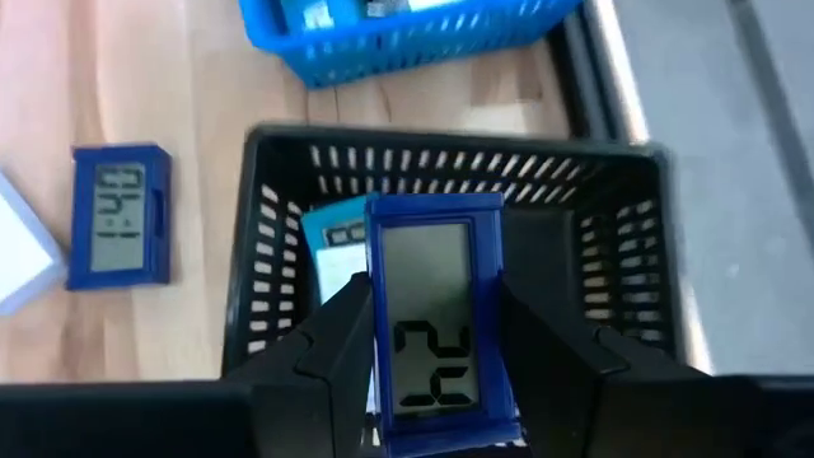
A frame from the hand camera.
How far off is the small blue-framed digital clock seen at x=120, y=224 from whoever took this picture? Reply in plain English.
=> By my estimate, the small blue-framed digital clock seen at x=120, y=224 is 17.5 cm from the camera.
Find the depth of the blue bin seen at x=337, y=55. Reply in plain English.
=> The camera sees the blue bin seen at x=337, y=55 at a depth of 17.0 cm.
Give me the range from the camera to the black bin seen at x=586, y=215. Reply in plain English.
=> Looking through the camera, the black bin seen at x=586, y=215 is about 19.2 cm away.
longest dimension the small blue-framed digital clock seen at x=120, y=224
Reply in plain English.
=> The maximum extent of the small blue-framed digital clock seen at x=120, y=224 is roughly 6.1 cm.
